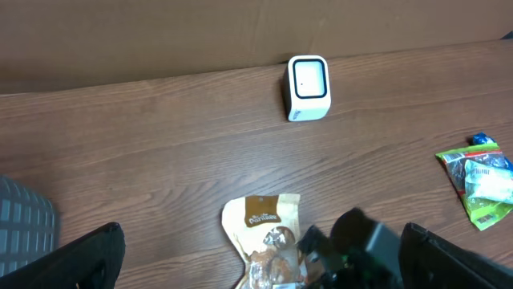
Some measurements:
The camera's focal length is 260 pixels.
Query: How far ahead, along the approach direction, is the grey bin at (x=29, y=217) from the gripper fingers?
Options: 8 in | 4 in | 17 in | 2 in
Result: 8 in
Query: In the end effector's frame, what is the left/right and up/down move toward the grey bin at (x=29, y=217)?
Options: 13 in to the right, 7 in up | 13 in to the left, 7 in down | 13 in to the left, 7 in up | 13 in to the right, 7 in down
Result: 13 in to the left, 7 in down
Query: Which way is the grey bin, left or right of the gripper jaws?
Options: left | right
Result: left
